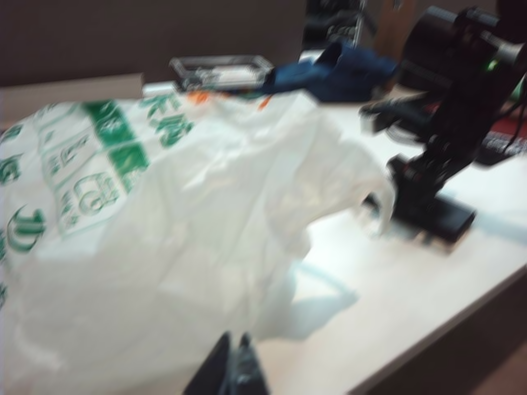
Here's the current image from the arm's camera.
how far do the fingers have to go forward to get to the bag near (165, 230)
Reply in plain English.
12.0 centimetres more.
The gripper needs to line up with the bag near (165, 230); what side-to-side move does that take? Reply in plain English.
5.4 centimetres left, more or less.
